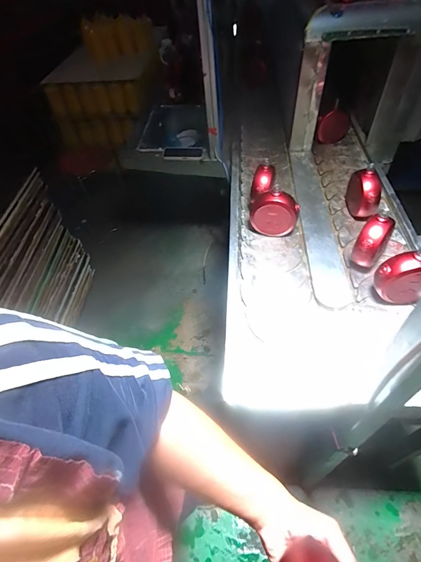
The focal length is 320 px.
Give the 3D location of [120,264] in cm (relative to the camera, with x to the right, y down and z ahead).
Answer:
(-48.1, -8.8, 173.8)

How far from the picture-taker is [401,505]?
1068 mm

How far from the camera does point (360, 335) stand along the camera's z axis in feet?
2.45

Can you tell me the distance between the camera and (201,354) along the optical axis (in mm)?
1488

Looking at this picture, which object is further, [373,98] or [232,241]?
[373,98]

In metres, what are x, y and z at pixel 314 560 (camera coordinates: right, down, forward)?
(0.102, 0.274, 0.319)

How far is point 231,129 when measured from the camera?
1624 mm

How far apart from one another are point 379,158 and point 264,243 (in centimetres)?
69.3

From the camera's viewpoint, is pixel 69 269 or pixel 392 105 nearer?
pixel 392 105

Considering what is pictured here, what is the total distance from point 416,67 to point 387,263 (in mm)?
745

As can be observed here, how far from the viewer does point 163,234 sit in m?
1.97

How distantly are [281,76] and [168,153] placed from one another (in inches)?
24.97

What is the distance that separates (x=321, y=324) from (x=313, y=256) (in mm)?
207

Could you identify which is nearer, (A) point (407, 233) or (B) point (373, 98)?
(A) point (407, 233)

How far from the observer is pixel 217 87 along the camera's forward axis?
3.599ft

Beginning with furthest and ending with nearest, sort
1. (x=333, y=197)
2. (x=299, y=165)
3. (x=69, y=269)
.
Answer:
(x=69, y=269) → (x=299, y=165) → (x=333, y=197)

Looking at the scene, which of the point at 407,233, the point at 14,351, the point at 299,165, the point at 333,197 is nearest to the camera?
the point at 14,351

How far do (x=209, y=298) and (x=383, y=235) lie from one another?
1.02 metres

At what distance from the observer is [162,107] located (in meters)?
1.55

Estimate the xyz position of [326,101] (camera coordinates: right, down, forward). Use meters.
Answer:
(0.412, -0.637, 1.154)

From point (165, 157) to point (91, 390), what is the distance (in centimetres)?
126.6

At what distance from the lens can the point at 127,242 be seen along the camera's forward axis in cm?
182.8

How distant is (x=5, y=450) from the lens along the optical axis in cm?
12.8
